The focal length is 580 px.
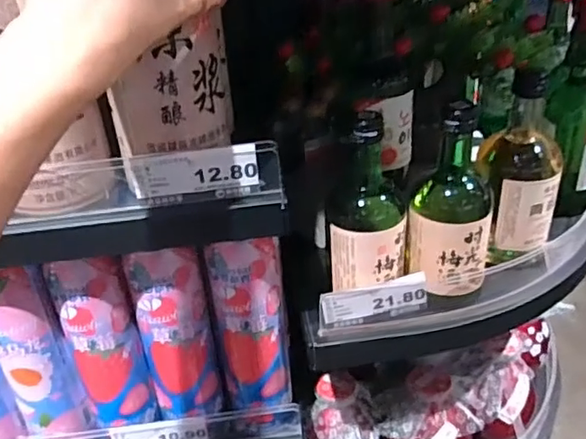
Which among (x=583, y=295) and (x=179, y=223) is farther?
(x=583, y=295)

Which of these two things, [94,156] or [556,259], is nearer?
[94,156]

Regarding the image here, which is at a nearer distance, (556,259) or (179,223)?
(179,223)

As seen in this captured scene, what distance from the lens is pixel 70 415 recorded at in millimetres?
544

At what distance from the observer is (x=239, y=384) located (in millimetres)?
555

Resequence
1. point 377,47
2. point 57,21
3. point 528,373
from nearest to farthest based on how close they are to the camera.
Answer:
point 57,21
point 377,47
point 528,373

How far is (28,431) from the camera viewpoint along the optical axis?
0.552 metres

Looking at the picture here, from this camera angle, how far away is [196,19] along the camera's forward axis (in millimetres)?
379

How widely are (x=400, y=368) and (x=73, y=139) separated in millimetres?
470

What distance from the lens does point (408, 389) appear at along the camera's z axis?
66.0 cm

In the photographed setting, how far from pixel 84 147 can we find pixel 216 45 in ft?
0.399

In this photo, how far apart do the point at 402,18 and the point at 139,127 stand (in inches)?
10.75

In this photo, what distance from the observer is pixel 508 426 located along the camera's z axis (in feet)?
2.382

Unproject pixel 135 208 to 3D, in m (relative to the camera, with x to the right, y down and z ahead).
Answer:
(-0.114, -0.008, 0.415)

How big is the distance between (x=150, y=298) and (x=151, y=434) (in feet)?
0.539

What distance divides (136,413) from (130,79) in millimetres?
332

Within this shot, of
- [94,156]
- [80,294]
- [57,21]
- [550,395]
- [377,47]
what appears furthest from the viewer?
[550,395]

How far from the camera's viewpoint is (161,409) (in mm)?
565

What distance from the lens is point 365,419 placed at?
66.8cm

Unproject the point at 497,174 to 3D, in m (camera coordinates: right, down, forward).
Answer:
(0.189, -0.042, 0.538)

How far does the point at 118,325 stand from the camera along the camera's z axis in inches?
19.63

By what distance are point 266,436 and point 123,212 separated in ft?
0.935

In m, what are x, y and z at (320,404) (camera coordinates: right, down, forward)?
(0.031, 0.212, 0.657)
